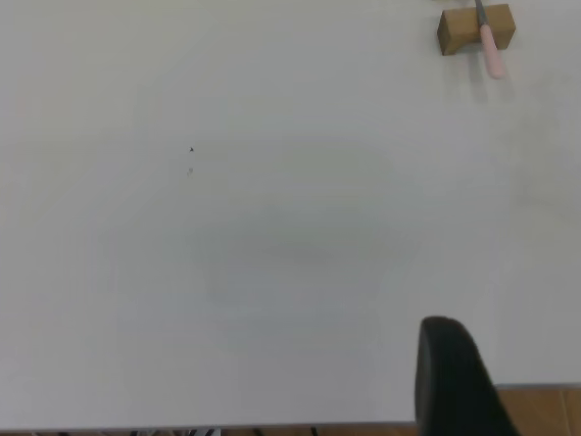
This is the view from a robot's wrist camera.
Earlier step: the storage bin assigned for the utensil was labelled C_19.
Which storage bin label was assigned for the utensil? C_19
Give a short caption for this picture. Pink-handled utensil on a brown block
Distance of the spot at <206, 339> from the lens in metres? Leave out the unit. 0.470
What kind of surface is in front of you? It is a mostly bare, pale grey-white tabletop.
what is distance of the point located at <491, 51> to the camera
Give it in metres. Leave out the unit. 0.543
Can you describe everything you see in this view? A pale, mostly empty tabletop fills the view, with a couple of tiny dark marks on it. Near the top right, a utensil with a pink handle rests on a small brown block. A dark, blurry shape, probably part of the gripper, juts in at the bottom right, and some brown shows beyond the table's edge along the bottom.
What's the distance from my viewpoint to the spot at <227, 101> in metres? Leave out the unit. 0.565
